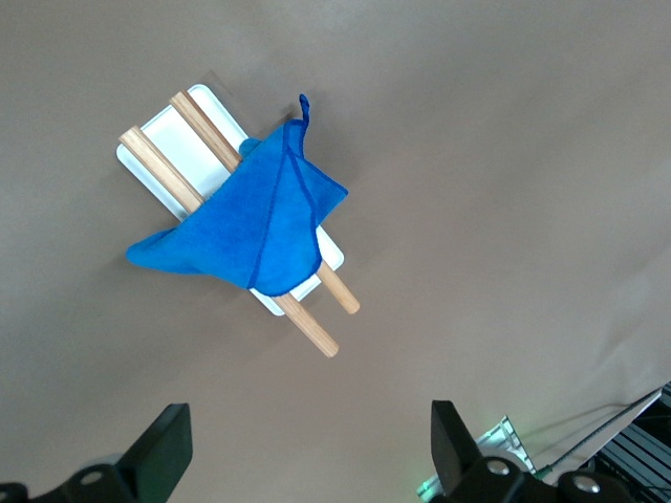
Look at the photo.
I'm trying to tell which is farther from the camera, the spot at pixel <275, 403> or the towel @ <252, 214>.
spot at pixel <275, 403>

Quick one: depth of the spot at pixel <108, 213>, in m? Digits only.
0.383

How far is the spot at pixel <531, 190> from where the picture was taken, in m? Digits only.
0.550

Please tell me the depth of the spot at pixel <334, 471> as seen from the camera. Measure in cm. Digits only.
57.4

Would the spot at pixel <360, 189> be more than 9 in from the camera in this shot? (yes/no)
yes

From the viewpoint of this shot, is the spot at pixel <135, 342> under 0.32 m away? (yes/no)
no

